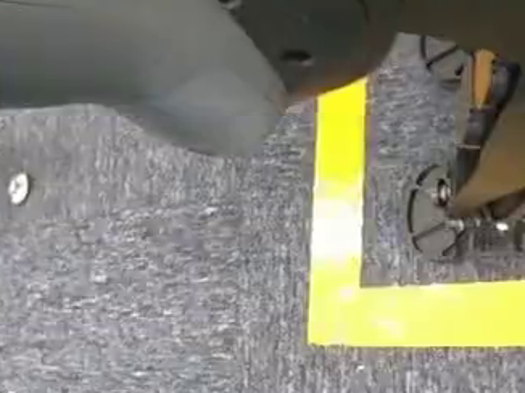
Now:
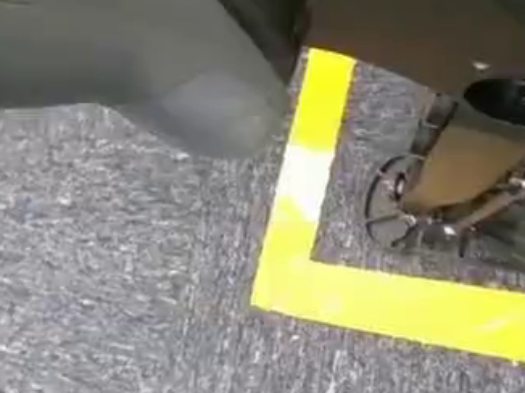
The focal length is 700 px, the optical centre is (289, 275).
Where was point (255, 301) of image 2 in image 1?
[312, 339]
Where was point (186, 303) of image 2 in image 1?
[241, 355]
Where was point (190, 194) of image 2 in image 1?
[225, 246]
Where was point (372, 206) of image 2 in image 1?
[415, 220]
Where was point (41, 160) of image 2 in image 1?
[69, 243]
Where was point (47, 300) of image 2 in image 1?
[99, 380]
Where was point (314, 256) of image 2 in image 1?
[364, 282]
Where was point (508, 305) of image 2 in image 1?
out of view
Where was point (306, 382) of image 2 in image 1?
out of view
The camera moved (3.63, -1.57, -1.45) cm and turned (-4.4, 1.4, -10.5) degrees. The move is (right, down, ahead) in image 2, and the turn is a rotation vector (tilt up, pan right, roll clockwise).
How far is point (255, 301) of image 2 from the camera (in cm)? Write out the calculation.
Same point in image 1: (312, 339)
Lens distortion: small
Without the rotation = (312, 339) rotated by (4.4, -1.4, 10.5) degrees = (288, 287)
Shift in x = 288 − 255 = 33 px
Pixels from centre = 288 − 289 = -1 px
Depth = (focal length × move right − pixels from centre × move ahead) / shift = (700 × 3.63 − (-1) × (-1.45)) / 33 = (2541 − 1.45) / 33 = 2539.55 / 33 = 77.0 cm
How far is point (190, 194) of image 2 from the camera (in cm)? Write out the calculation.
Same point in image 1: (225, 246)
Lens distortion: small
Without the rotation = (225, 246) rotated by (4.4, -1.4, 10.5) degrees = (219, 179)
Shift in x = 219 − 190 = 29 px
Pixels from centre = 219 − 289 = -70 px
Depth = (focal length × move right − pixels from centre × move ahead) / shift = (700 × 3.63 − (-70) × (-1.45)) / 29 = (2541 − 101.5) / 29 = 2439.5 / 29 = 84.1 cm
